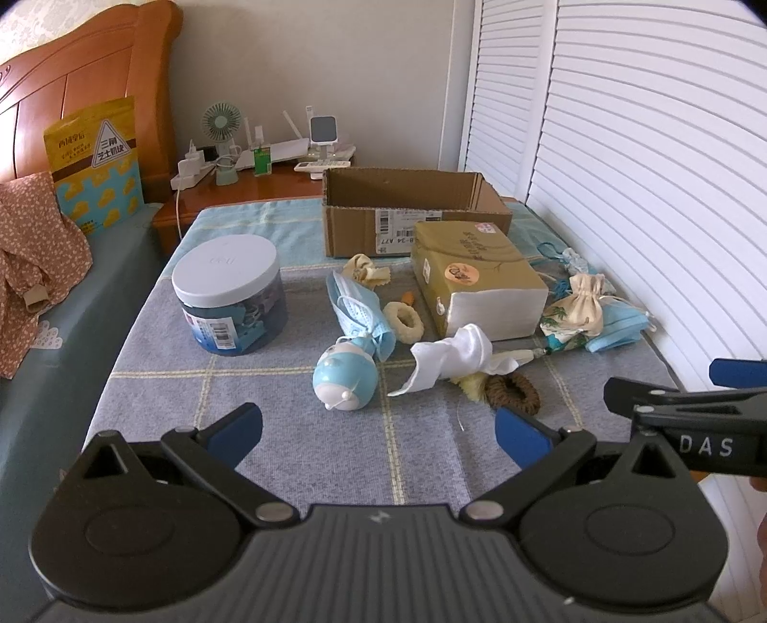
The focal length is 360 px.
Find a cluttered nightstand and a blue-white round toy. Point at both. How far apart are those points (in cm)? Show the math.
Cluttered nightstand: at (283, 184), depth ≈ 77.5 cm
Blue-white round toy: at (344, 379), depth ≈ 23.6 cm
Offset in the image plane ≈ 41.4 cm
Depth offset = 77.5 - 23.6 = 53.9 cm
Total distance = √(offset in the image plane² + depth offset²) = √(41.4² + 53.9²) = 68.0 cm
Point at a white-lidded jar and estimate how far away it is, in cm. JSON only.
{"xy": [227, 286], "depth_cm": 26.1}
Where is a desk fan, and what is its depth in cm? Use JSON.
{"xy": [222, 118], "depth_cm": 69.9}
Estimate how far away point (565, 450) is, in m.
0.077
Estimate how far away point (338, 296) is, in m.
0.304
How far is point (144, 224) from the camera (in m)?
0.676
